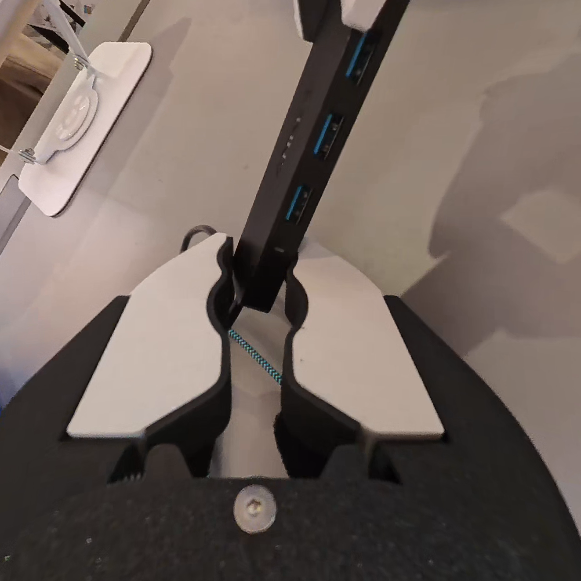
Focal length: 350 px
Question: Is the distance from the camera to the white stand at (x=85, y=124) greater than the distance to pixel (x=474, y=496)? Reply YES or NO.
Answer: YES.

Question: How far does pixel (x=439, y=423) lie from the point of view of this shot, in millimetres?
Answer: 69 millimetres.

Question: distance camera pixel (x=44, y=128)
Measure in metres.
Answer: About 0.455 metres from the camera.

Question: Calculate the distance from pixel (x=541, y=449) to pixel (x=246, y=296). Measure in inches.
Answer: Straight line: 4.6 inches.

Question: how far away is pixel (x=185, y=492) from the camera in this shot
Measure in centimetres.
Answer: 5.2 centimetres, roughly.

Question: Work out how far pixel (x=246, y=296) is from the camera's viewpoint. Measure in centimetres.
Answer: Depth: 11.7 centimetres.

